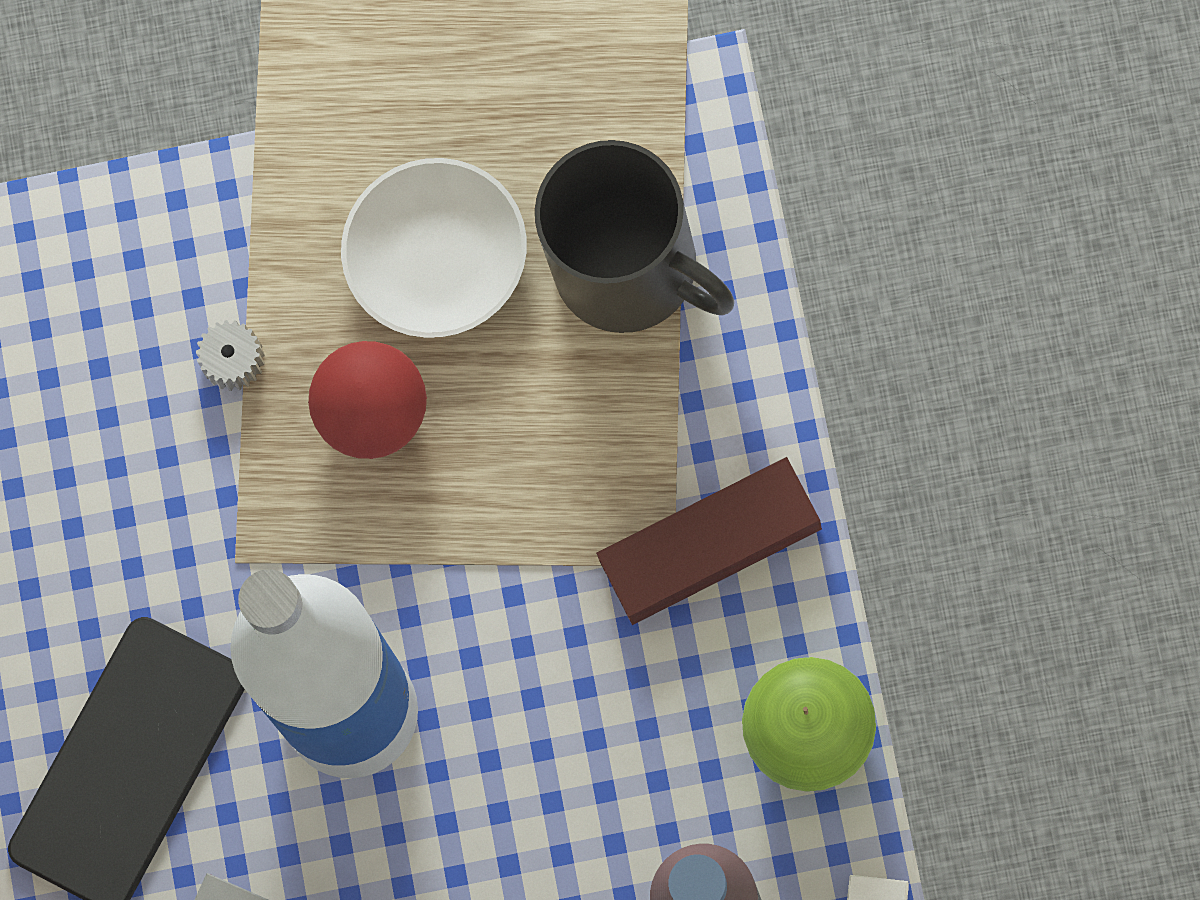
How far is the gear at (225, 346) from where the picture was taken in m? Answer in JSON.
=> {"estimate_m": 2.7}
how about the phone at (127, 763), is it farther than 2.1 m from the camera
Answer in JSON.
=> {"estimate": true}
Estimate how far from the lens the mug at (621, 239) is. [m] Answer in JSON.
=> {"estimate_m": 2.7}
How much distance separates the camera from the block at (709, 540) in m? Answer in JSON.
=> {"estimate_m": 2.7}
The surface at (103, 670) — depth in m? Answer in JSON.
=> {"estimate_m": 2.7}
